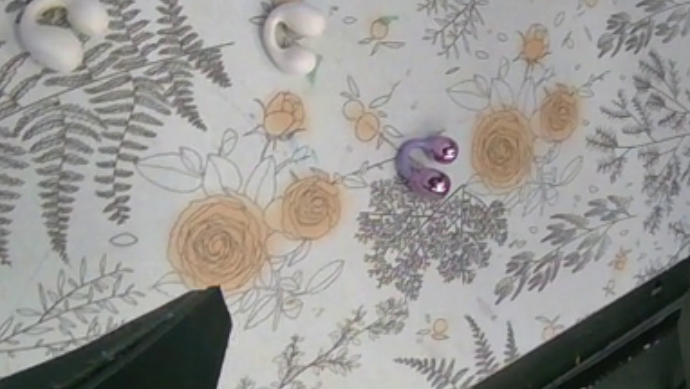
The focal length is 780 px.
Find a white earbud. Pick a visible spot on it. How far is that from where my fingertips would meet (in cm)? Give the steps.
Where the fingertips would meet: at (449, 307), depth ≈ 14.9 cm
White earbud: at (49, 42), depth ≈ 24.7 cm
Ahead = object depth − fingertip depth = 24.7 − 14.9 = 9.8 cm
Right of the fingertips ≈ -12.9 cm
Down from the fingertips ≈ -7.2 cm
Distance = √(ahead² + right² + down²) = √(9.8² + (-12.9)² + (-7.2)²) = 17.7 cm
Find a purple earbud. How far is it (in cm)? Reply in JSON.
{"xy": [427, 181], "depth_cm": 34.2}
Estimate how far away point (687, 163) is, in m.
0.473
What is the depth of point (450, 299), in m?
0.373
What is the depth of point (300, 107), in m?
0.315
